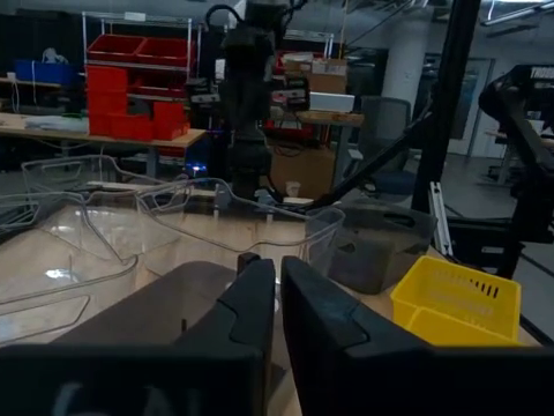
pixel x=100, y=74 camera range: 201 cm.
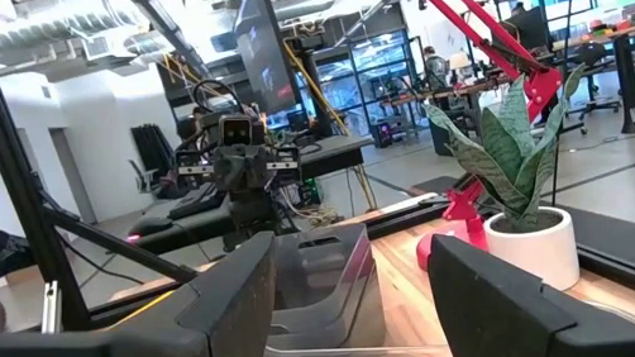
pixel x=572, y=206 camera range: 258 cm.
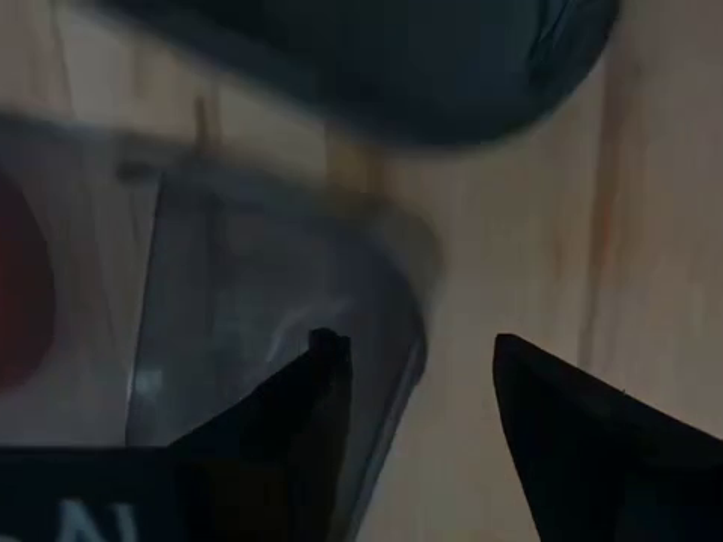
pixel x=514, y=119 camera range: 16 cm.
